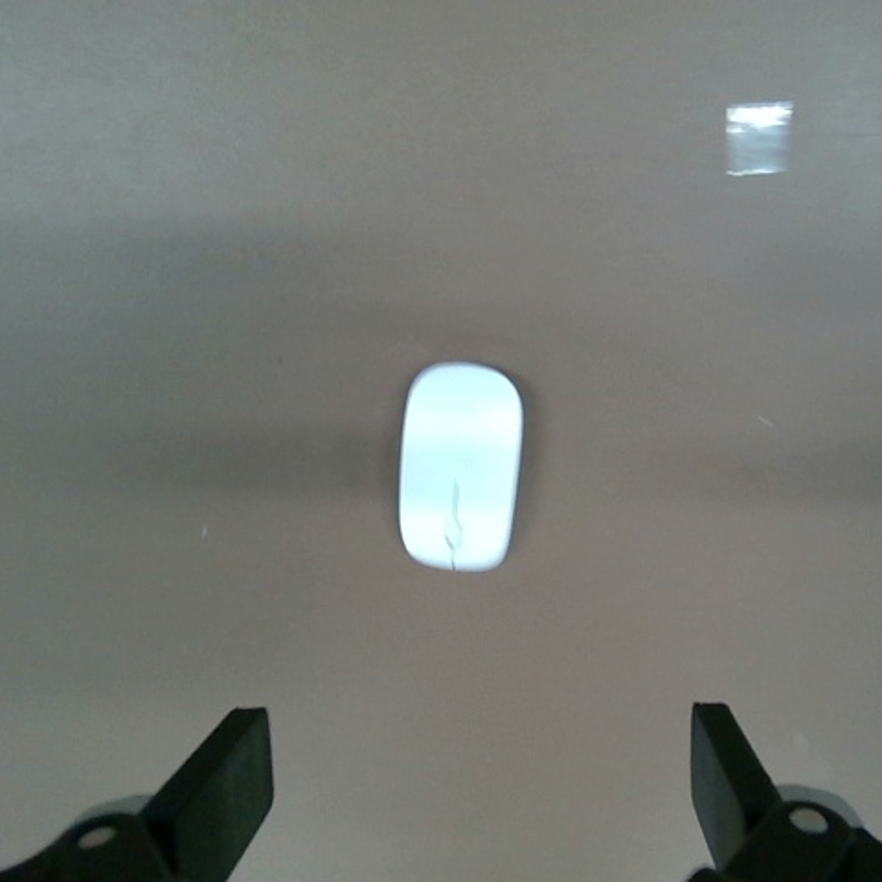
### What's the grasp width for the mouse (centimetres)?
~6.0 centimetres

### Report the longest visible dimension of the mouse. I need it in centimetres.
~11.3 centimetres

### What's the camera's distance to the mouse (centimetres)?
~35.9 centimetres

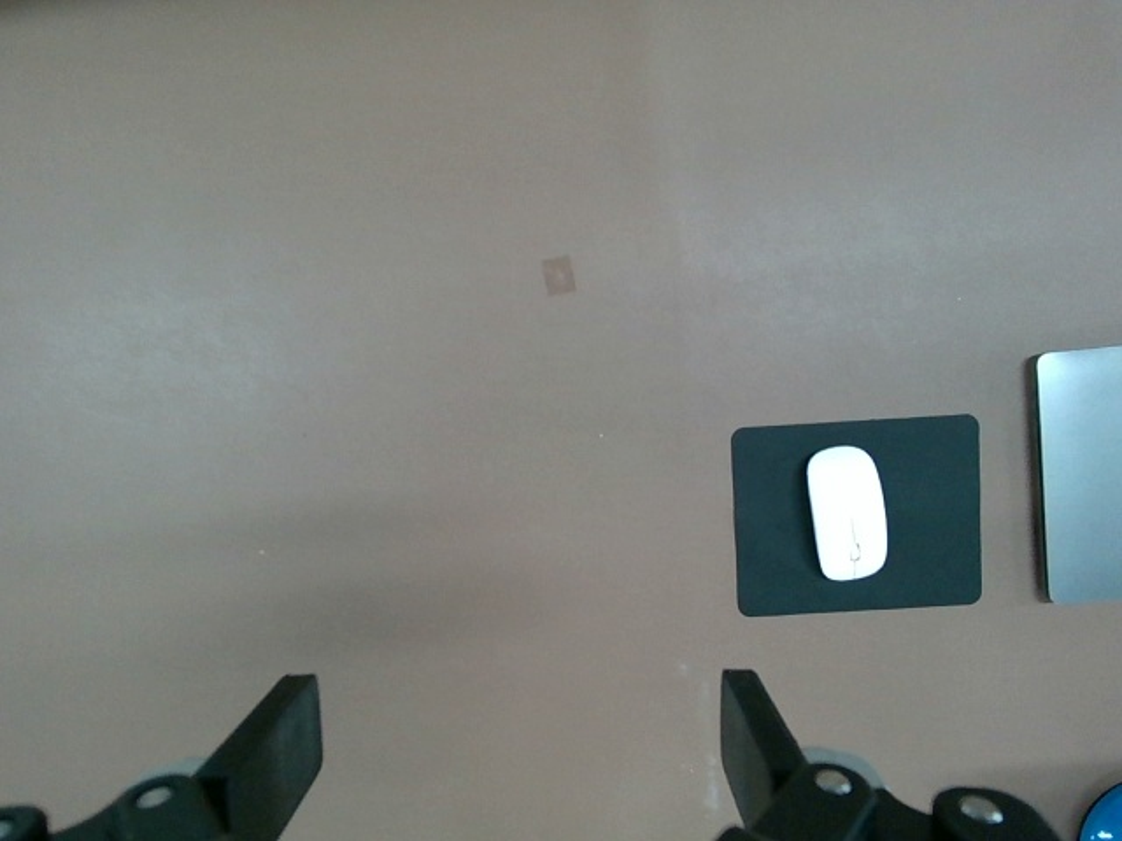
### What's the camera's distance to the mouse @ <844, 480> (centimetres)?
~55.5 centimetres

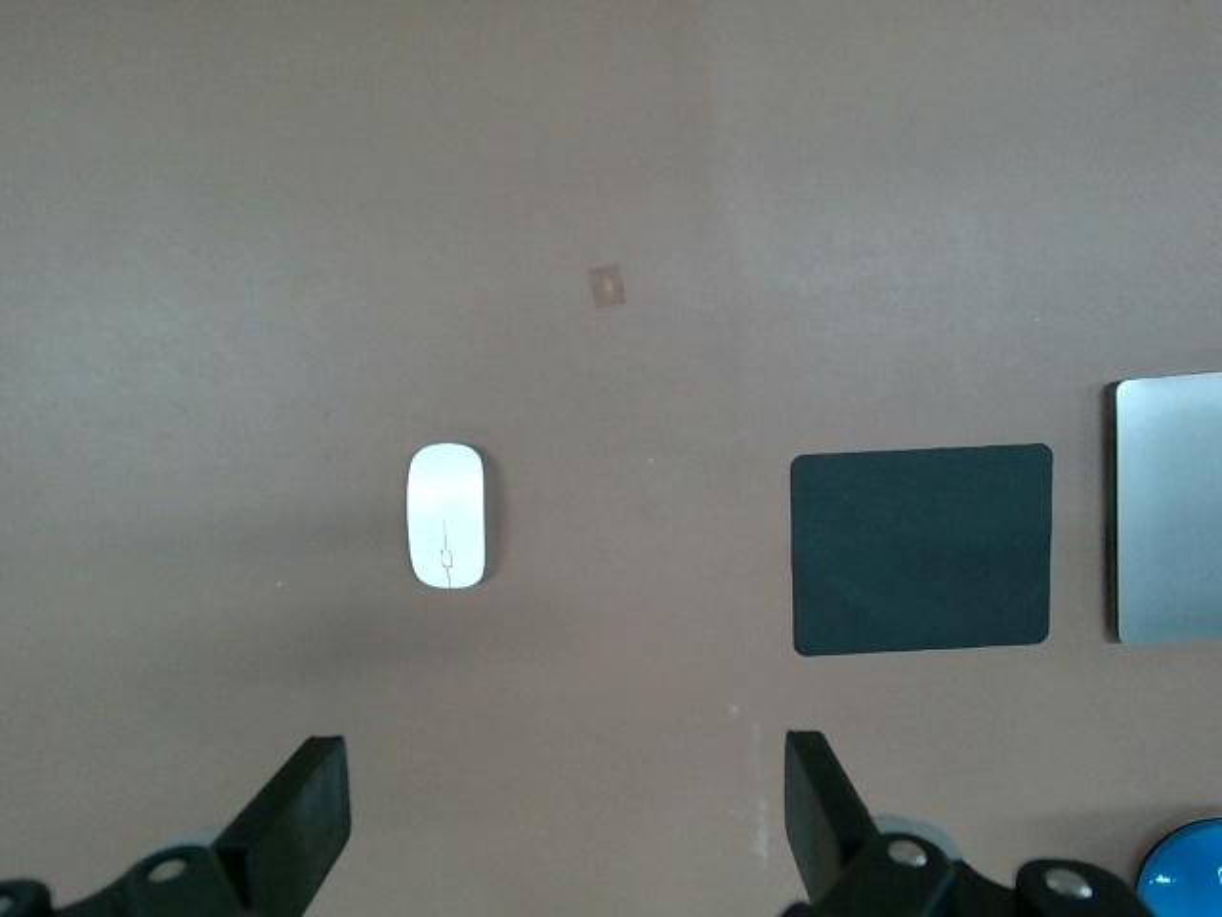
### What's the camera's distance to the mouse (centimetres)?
~56.6 centimetres

